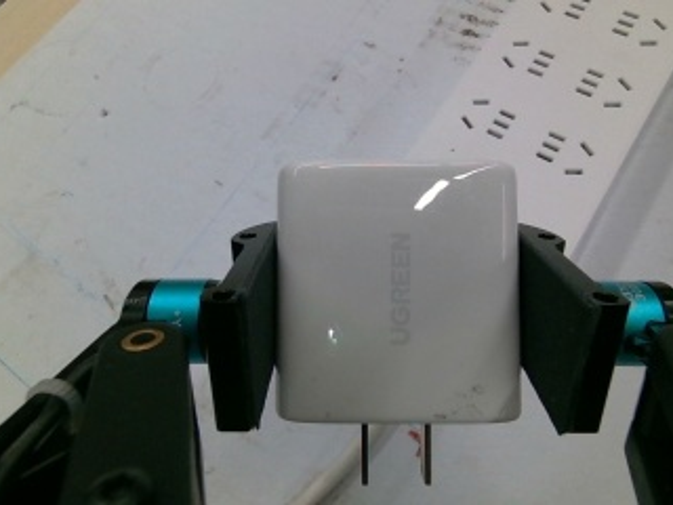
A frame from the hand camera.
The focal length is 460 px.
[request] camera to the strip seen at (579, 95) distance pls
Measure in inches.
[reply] The camera is 8.5 inches from the strip seen at (579, 95).
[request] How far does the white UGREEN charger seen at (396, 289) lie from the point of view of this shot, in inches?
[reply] About 3.0 inches.
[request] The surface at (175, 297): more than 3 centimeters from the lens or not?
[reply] Yes.
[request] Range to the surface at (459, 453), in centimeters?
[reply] About 19.5 centimeters from the camera.
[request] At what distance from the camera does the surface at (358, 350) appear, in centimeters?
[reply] I'd say 7.6 centimeters.
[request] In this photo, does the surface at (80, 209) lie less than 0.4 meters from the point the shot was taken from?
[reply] Yes.
